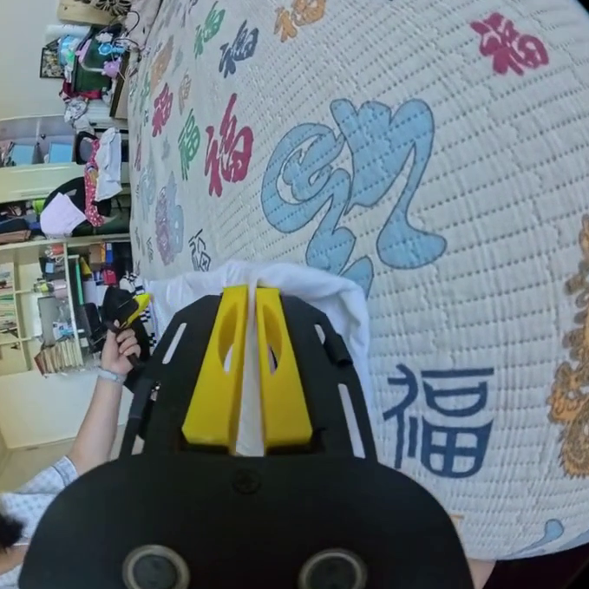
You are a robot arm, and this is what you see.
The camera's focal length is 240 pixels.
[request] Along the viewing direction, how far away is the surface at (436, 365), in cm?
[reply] Around 13.1 centimeters.
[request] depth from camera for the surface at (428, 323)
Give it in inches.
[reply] Around 5.2 inches.
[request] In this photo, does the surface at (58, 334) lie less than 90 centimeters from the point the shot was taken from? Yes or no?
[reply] No.
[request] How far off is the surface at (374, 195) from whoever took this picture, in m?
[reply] Around 0.142 meters.
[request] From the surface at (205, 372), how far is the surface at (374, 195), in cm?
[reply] Around 13.6 centimeters.
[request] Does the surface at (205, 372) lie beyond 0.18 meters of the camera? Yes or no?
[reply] No.
